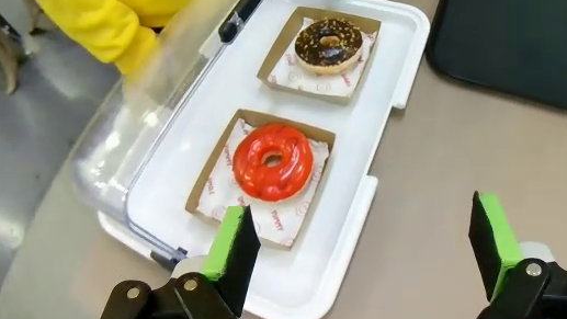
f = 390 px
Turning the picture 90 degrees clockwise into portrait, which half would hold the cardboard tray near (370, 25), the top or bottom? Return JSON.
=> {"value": "bottom"}
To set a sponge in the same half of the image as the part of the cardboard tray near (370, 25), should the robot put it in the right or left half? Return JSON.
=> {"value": "right"}
